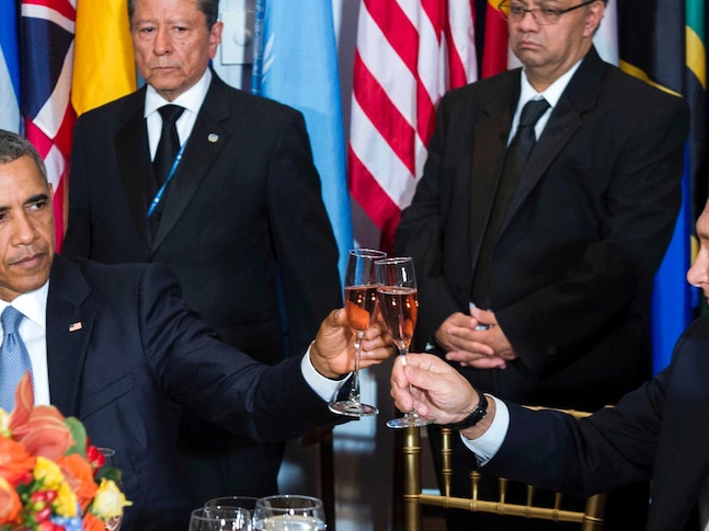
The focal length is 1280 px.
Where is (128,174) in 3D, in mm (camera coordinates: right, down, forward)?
(-700, -282, 4008)

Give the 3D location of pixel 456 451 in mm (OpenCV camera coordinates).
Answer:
(217, 397, 2731)

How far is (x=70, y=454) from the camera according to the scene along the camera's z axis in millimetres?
1583

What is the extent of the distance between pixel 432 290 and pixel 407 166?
2.73 ft

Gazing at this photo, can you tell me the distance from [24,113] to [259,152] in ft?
3.77

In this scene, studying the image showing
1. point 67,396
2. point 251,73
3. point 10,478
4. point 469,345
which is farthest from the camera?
point 251,73

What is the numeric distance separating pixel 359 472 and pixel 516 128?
1682 mm

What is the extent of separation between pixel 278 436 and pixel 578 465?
634 millimetres

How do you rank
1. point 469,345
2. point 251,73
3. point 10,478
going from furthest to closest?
point 251,73, point 469,345, point 10,478

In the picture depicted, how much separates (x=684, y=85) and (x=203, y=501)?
2.03 meters

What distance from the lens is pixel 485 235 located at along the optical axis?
379 centimetres

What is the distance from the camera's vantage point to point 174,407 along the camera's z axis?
2.98 meters

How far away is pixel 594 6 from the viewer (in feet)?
12.4

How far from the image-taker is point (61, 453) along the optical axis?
5.06 feet

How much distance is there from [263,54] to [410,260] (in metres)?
2.32

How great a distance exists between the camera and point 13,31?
4709mm

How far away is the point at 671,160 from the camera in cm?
369

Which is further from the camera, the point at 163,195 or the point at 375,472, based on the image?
the point at 375,472

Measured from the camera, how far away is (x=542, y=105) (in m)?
3.81

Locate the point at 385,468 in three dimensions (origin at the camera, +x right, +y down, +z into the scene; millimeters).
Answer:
(117, 773, 4893)

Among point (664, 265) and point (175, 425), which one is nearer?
point (175, 425)

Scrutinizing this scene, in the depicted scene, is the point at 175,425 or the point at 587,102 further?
the point at 587,102

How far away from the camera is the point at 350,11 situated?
483 centimetres
